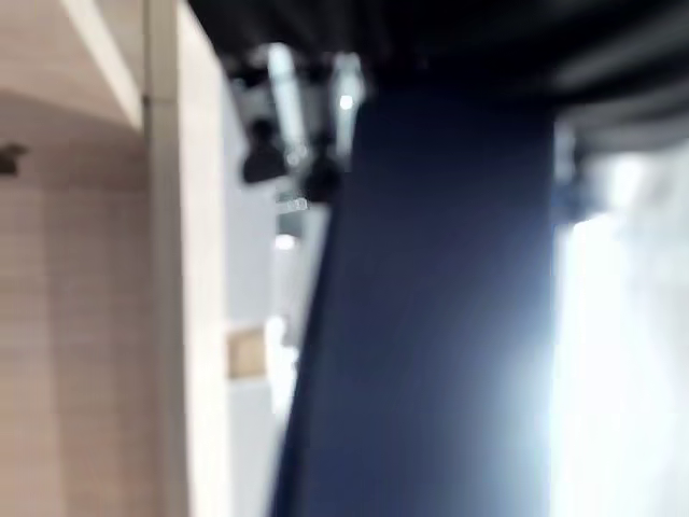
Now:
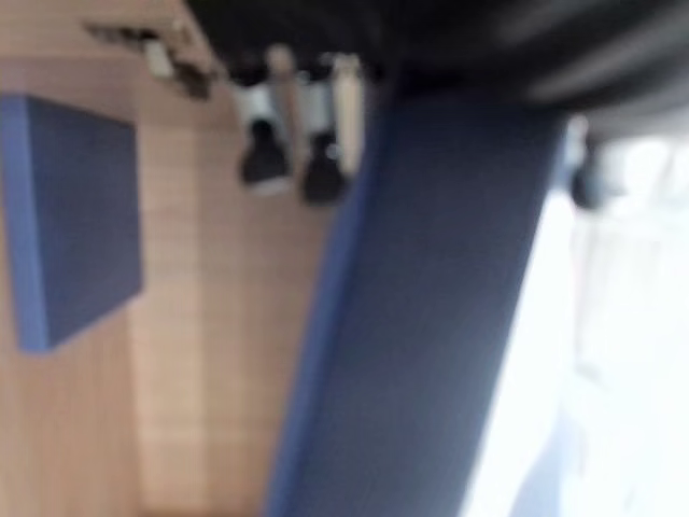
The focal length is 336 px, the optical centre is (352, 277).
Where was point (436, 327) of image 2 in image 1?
on the gripper
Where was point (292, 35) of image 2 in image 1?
on the gripper
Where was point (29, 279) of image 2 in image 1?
out of view
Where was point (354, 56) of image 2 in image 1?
on the gripper
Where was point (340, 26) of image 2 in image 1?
on the gripper
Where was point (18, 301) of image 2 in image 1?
out of view
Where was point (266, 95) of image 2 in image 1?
on the gripper
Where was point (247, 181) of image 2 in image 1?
on the gripper
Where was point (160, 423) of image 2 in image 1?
out of view
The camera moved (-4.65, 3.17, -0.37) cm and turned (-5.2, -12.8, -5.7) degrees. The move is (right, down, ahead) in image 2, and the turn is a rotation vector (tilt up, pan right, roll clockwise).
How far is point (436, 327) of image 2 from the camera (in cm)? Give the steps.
Same point in image 1: it moves with the camera, so can't triangulate
Depth by eye ≈ 7.3 cm
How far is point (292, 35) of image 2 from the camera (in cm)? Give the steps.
Same point in image 1: it moves with the camera, so can't triangulate
Depth by eye ≈ 7.2 cm
